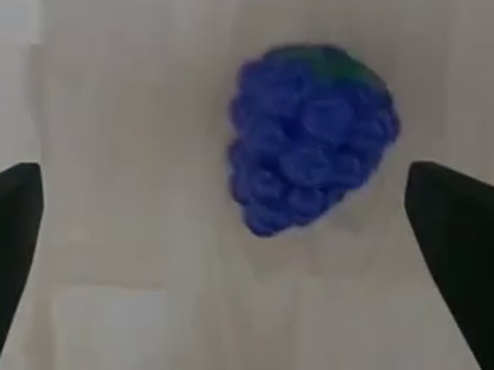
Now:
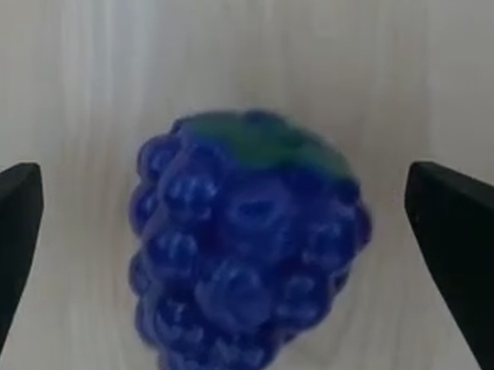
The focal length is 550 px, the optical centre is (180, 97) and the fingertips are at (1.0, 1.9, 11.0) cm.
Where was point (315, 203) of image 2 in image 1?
[361, 108]
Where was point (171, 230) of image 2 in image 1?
[262, 126]
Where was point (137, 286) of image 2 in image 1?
[233, 161]
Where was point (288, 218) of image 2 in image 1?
[342, 119]
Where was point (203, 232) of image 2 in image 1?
[286, 126]
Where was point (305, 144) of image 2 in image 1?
[356, 68]
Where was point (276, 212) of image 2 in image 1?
[335, 114]
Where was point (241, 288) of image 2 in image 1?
[311, 159]
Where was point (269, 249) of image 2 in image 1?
[330, 137]
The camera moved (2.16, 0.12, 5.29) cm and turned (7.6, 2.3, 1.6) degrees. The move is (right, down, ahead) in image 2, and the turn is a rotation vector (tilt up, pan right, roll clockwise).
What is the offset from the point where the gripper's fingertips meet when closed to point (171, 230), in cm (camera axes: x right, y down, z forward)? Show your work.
Match in image 1: (262, 126)
Lens distortion: small
With the camera's turn undone = (262, 126) rotated by (-7.6, -2.3, -1.6) degrees = (242, 198)
Disparity in x = 242 - 171 = 71 px
Pixels from centre = 242 - 180 = 62 px
Depth = (focal length * move right - pixels from centre * move ahead) / disparity = (550 * 2.16 - 62 * 5.29) / 71 = (1188 - 327.98) / 71 = 860.02 / 71 = 12.1 cm
Right of the camera = (x - centre x) * depth / focal length = (171 - 180) * 12.1 / 550 = -0.2 cm
Down from the camera = (y - centre y) * depth / focal length = (230 - 97) * 12.1 / 550 = 2.9 cm
From the fingertips = (right, down, depth) - fingertips = (-0.2, 2.9, 12.1) - (1.0, 1.9, 11.0) = (-1.2, 1.0, 1.1) cm
Between the fingers? maybe
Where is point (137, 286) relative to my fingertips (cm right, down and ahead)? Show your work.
Match in image 1: (233, 161)
Lens distortion: small
With the camera's turn undone = (233, 161) rotated by (-7.6, -2.3, -1.6) degrees = (215, 235)
Disparity in x = 215 - 137 = 78 px
Pixels from centre = 215 - 180 = 35 px
Depth = (focal length * move right - pixels from centre * move ahead) / disparity = (550 * 2.16 - 35 * 5.29) / 78 = (1188 - 185.15) / 78 = 1002.85 / 78 = 12.9 cm
Right of the camera = (x - centre x) * depth / focal length = (137 - 180) * 12.9 / 550 = -1.0 cm
Down from the camera = (y - centre y) * depth / focal length = (286 - 97) * 12.9 / 550 = 4.4 cm
From the fingertips = (right, down, depth) - fingertips = (-1.0, 4.4, 12.9) - (1.0, 1.9, 11.0) = (-2.0, 2.5, 1.9) cm
Between the fingers? no
